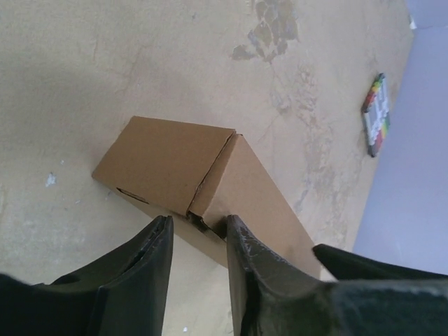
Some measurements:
| tool tip to the box at (184, 169) | 1 in |
